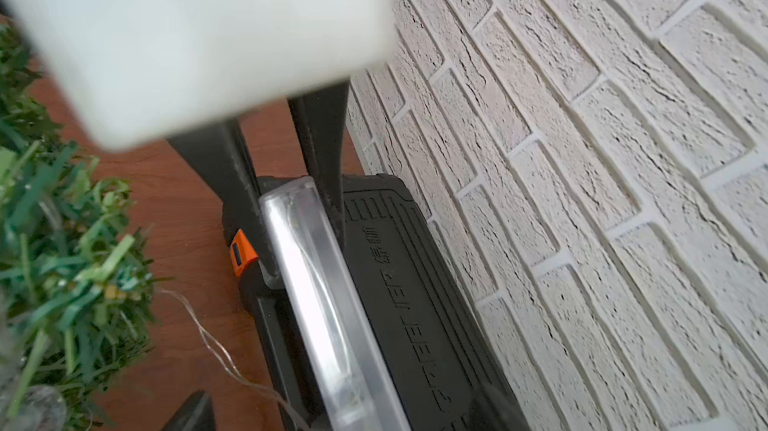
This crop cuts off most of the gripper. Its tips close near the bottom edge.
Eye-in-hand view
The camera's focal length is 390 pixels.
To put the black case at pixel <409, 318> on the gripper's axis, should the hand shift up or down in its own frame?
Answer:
down
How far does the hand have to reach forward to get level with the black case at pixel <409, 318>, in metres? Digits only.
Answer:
0.275
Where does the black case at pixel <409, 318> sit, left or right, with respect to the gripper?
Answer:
right
